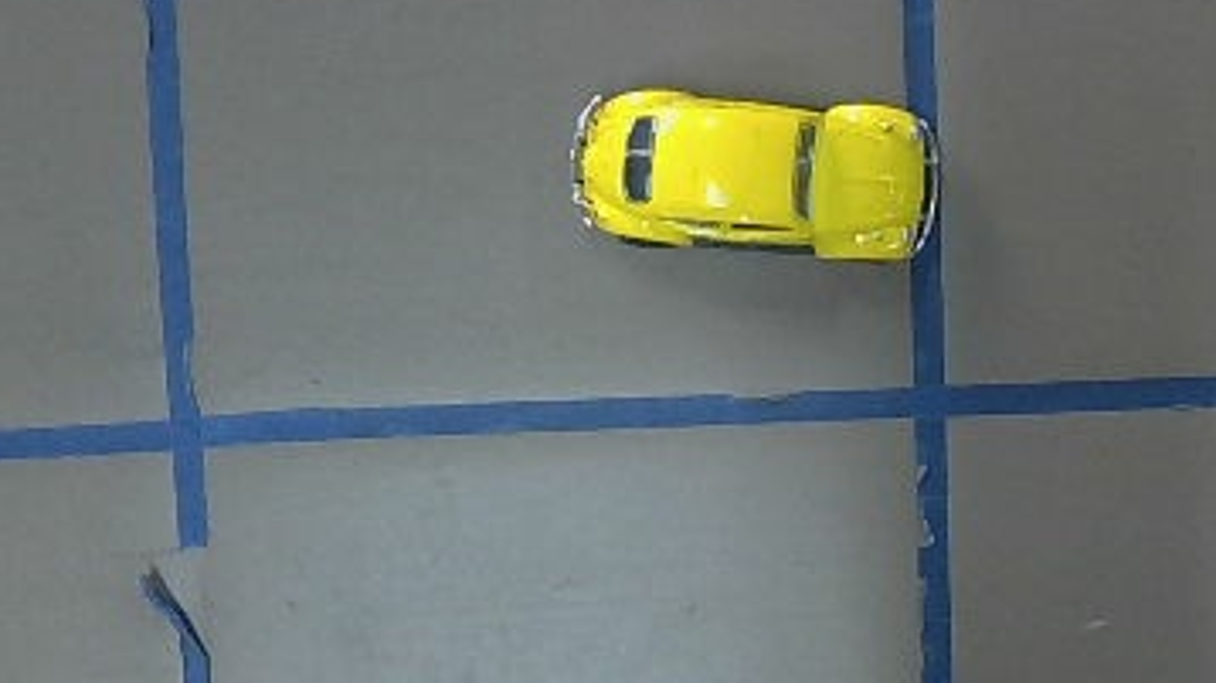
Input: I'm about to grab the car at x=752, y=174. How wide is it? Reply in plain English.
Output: About 42 mm.
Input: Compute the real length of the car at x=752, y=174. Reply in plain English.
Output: About 113 mm.
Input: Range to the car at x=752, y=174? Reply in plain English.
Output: About 463 mm from the camera.
